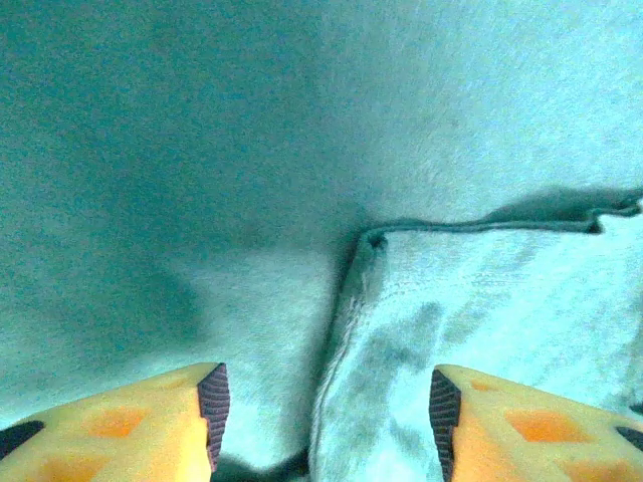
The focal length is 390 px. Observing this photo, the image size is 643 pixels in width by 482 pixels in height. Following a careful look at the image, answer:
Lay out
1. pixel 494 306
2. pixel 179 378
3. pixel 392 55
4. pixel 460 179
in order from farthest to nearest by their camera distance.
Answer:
pixel 494 306
pixel 460 179
pixel 392 55
pixel 179 378

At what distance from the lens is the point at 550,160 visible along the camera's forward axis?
0.504 feet

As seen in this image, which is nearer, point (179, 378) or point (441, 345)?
point (179, 378)

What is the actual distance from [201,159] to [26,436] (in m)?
0.06

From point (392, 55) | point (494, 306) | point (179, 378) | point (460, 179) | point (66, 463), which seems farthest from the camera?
point (494, 306)

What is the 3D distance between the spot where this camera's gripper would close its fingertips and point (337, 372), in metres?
0.04

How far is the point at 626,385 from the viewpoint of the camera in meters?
0.24

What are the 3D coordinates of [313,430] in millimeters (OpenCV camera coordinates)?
(-3, 65, 133)

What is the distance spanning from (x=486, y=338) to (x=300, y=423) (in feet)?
0.29

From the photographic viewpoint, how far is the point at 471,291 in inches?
6.06

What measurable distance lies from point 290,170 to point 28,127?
5.9cm

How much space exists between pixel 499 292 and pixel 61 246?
15.4 cm

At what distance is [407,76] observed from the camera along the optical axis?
115 millimetres

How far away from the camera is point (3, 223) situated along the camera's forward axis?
0.08 metres

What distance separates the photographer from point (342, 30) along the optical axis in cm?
10.2

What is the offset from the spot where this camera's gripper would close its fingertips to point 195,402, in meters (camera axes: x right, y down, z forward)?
(-0.025, -0.003, -0.018)

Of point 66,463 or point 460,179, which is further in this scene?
point 460,179

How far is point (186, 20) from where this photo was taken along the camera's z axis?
86 mm

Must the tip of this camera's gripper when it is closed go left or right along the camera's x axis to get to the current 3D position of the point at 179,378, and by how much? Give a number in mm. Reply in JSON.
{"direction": "left", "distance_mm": 31}

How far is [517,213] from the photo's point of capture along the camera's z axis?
0.15 m

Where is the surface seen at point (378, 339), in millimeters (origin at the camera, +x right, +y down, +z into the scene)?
(20, 35, 138)

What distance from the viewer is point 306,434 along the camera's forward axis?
135 millimetres

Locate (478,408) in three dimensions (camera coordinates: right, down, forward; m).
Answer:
(0.028, 0.029, 0.068)

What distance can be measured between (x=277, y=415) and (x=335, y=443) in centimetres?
2.6

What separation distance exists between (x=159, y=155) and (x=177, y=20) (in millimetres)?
30

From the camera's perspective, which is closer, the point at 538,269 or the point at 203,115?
the point at 203,115

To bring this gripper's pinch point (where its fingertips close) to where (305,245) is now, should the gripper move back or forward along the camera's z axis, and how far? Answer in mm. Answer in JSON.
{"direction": "forward", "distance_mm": 22}
